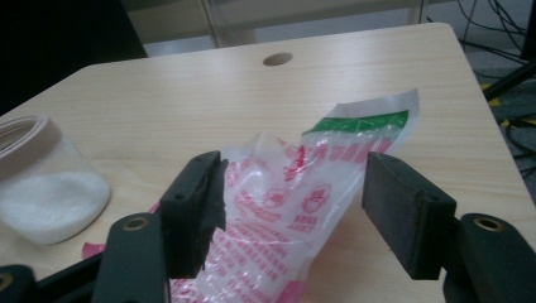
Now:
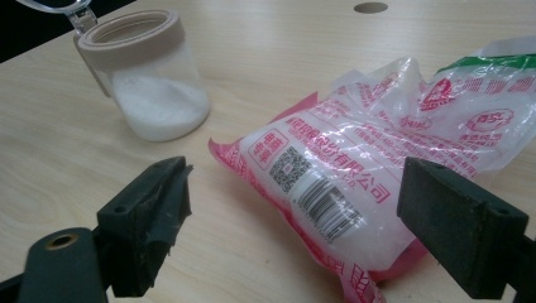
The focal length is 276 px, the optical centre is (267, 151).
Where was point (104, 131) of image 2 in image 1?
[0, 239]
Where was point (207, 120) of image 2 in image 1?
[107, 209]
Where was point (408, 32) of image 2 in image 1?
[306, 81]
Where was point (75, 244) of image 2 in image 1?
on the gripper
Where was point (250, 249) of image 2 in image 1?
out of view
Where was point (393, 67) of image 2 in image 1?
[256, 141]
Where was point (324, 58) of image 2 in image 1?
[227, 121]
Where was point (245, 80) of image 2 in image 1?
[151, 156]
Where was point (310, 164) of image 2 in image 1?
hidden
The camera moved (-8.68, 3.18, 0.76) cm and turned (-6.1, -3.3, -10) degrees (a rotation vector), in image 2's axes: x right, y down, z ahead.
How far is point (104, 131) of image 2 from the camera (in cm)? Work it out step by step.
In image 1: (0, 239)
Lens distortion: small
With the camera's turn undone = (0, 239) rotated by (6.1, 3.3, 10) degrees = (26, 162)
Shift in x = 26 − 104 = -78 px
Pixels from centre = 26 − 267 = -241 px
Depth = (focal length × move right − pixels from centre × move ahead) / shift = (276 × (-8.68) − (-241) × 0.76) / (-78) = (-2395.68 − (-183.16)) / (-78) = -2212.52 / (-78) = 28.4 cm
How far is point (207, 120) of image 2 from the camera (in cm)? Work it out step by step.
In image 1: (107, 209)
Lens distortion: small
With the camera's turn undone = (107, 209) rotated by (6.1, 3.3, 10) degrees = (124, 152)
Shift in x = 124 − 207 = -83 px
Pixels from centre = 124 − 267 = -143 px
Depth = (focal length × move right − pixels from centre × move ahead) / shift = (276 × (-8.68) − (-143) × 0.76) / (-83) = (-2395.68 − (-108.68)) / (-83) = -2287 / (-83) = 27.6 cm
